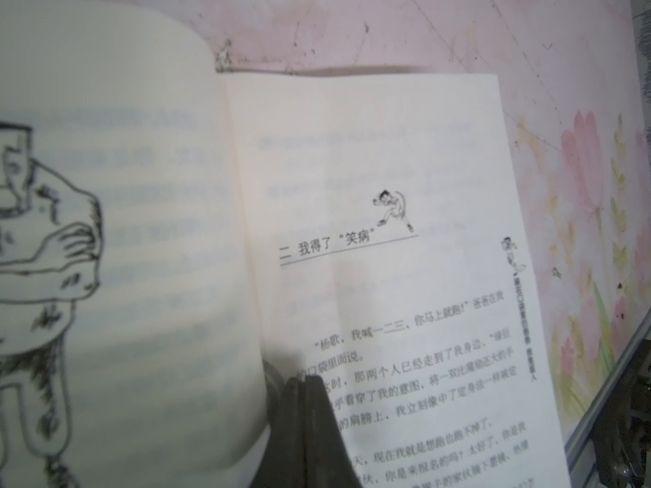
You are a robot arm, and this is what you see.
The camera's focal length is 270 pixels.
- range to the open book @ (383, 296) (centimeters): 11.5
- the spot at (121, 431) depth from viewpoint (centimeters): 6.2
- distance from the spot at (228, 246) to the spot at (97, 190) (centimeters): 3.4
